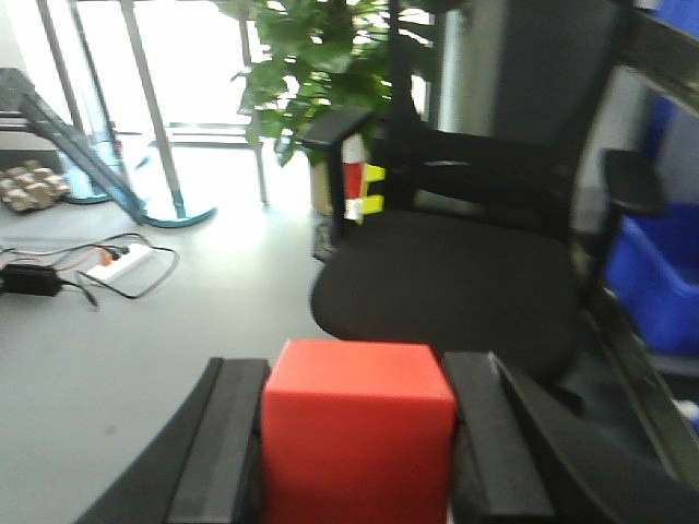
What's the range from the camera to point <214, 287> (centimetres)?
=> Close to 175.3 centimetres.
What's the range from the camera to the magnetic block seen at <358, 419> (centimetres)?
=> Close to 8.8 centimetres.
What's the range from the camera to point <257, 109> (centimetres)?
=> Close to 193.8 centimetres.
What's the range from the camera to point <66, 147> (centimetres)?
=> Close to 159.9 centimetres.
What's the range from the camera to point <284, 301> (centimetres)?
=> Close to 167.8 centimetres.
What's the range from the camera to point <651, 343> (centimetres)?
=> Close to 100.0 centimetres.
